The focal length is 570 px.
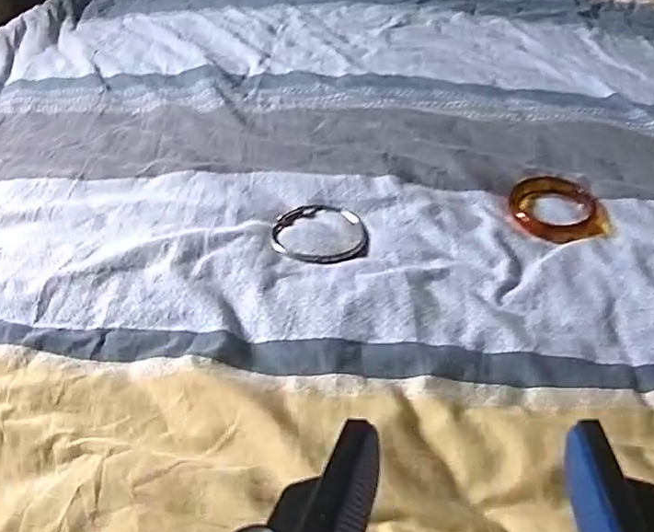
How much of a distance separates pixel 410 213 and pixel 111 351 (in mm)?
240

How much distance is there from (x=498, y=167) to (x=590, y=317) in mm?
184

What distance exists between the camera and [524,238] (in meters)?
0.41

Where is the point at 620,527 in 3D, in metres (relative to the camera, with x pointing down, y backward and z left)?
(0.040, -0.070, -0.042)

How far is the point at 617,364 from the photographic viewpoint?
1.012 ft

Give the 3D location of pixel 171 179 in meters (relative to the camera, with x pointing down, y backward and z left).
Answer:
(-0.074, -0.480, 0.139)

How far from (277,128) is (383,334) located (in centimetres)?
29.3

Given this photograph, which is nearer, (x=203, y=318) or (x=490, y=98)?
(x=203, y=318)

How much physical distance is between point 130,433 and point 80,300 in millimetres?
122

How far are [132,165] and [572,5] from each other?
0.92 metres

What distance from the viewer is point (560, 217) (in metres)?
0.42

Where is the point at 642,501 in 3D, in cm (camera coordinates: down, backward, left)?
(3.9, -7.7, -5.0)

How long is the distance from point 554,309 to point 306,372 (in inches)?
6.56

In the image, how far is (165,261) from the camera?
39.2 cm

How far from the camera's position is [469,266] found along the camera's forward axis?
0.39 metres

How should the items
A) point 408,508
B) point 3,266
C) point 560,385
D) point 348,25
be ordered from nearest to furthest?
point 408,508, point 560,385, point 3,266, point 348,25

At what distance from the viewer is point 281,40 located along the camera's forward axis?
2.545 ft

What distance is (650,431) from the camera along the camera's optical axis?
0.27 metres

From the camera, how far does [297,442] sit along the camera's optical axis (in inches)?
10.96

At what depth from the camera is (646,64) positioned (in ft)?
2.40

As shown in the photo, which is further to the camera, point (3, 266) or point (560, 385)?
point (3, 266)

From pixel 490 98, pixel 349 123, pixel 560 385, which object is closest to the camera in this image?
pixel 560 385

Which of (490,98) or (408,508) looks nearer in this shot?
(408,508)
